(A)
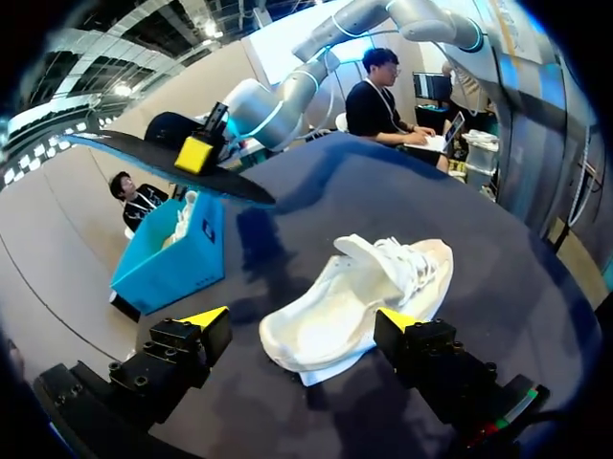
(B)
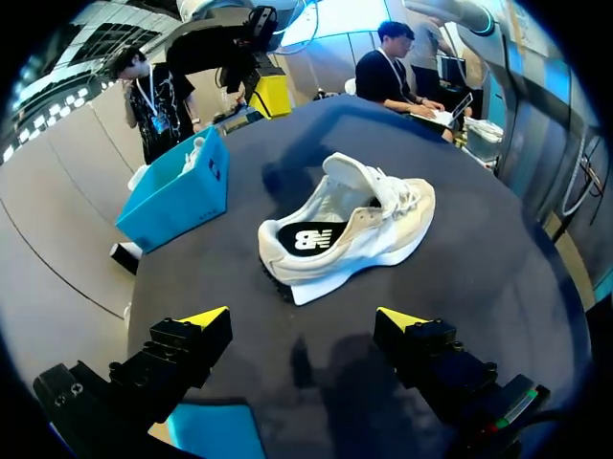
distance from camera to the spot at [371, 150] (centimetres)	47
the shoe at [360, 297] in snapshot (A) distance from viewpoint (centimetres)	24
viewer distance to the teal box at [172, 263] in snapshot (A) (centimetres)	36
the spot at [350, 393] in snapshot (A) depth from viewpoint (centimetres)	20
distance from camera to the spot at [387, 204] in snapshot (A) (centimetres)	44
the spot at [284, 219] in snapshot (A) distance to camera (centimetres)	52
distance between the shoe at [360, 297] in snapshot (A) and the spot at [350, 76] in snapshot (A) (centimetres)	227
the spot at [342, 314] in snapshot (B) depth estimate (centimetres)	25
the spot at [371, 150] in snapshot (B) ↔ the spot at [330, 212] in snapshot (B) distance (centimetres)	30
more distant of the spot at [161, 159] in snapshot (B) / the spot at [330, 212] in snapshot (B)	spot at [161, 159] in snapshot (B)
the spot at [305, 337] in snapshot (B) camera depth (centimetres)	25
